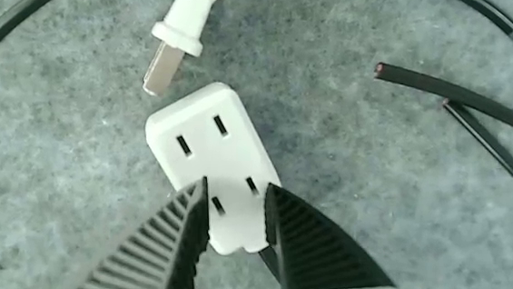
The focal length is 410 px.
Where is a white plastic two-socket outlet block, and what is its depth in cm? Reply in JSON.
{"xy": [202, 135], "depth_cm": 10.7}
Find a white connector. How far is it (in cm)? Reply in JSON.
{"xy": [179, 31], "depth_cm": 9.7}
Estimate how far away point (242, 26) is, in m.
0.114
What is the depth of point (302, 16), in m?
0.114
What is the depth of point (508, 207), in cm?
13.3
